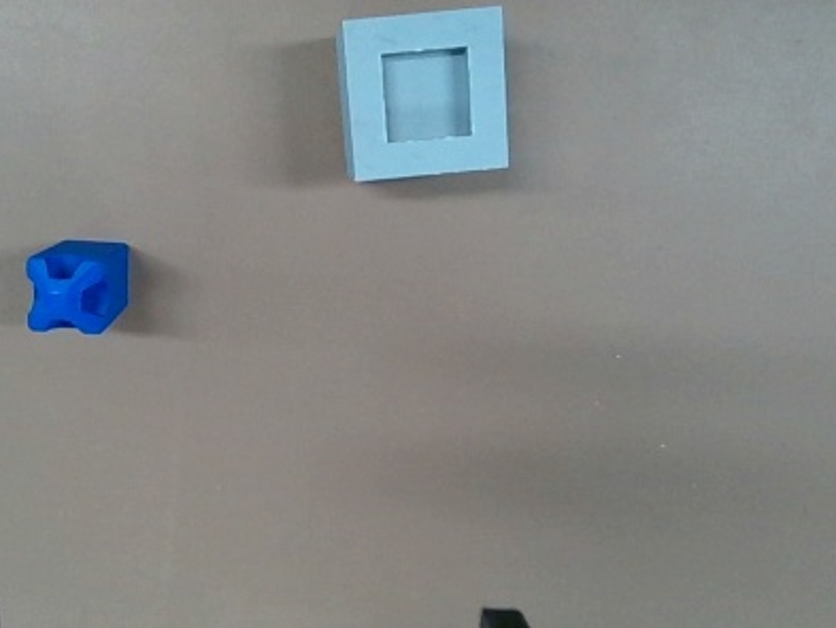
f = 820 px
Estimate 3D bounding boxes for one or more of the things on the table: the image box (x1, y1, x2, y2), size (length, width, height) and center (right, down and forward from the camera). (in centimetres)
1. blue plastic block: [26, 241, 130, 334], [4.9, 4.6, 9.0], [-21.1, -2.1, 49.8] cm

